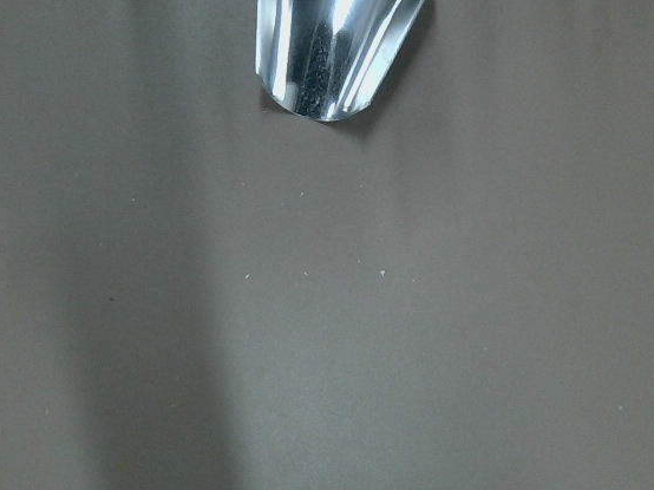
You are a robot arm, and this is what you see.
Question: What distance is the surface at (x=248, y=411) from the camera at? Round it. Answer in a sentence.
Answer: The photo places the surface at (x=248, y=411) at a depth of 0.34m.

Question: From this vantage point, how far off is the surface at (x=59, y=90)? Round it. Answer in a sentence.
Answer: By my estimate, the surface at (x=59, y=90) is 0.31m from the camera.

Question: Say the depth of the surface at (x=23, y=320). Round it. Answer in a sentence.
Answer: In camera coordinates, the surface at (x=23, y=320) has a depth of 0.32m.

Question: Looking at this photo, what's the depth of the surface at (x=205, y=177)? Round it. Answer in a sentence.
Answer: The camera sees the surface at (x=205, y=177) at a depth of 0.32m.

Question: The surface at (x=184, y=184) is how far from the surface at (x=620, y=165)? Round it. Answer in a sentence.
Answer: The estimated distance from the surface at (x=184, y=184) to the surface at (x=620, y=165) is 0.26m.

Question: Checking: how far is the surface at (x=620, y=165) from my camera right now? Round it. Answer in a sentence.
Answer: The photo places the surface at (x=620, y=165) at a depth of 0.34m.

